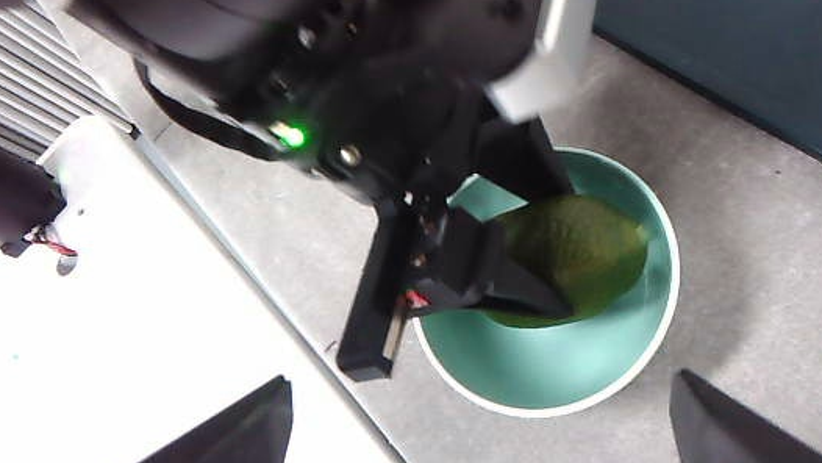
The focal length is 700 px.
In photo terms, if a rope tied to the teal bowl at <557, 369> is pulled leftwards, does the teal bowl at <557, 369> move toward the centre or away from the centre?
toward the centre
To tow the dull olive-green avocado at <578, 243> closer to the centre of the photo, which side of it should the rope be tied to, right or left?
left
